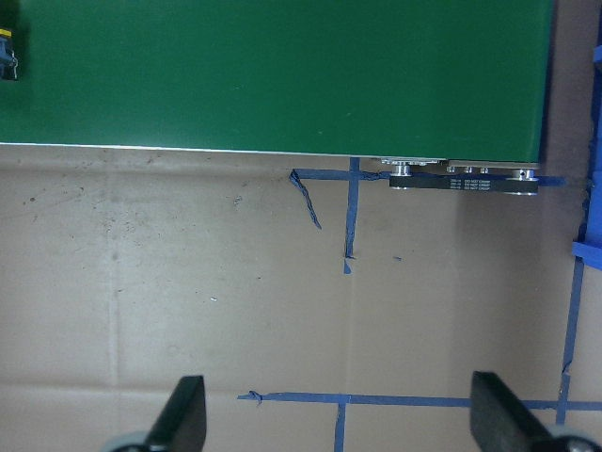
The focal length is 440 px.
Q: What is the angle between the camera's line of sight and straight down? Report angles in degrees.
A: around 7 degrees
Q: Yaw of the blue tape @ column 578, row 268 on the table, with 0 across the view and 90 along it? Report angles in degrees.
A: around 88 degrees
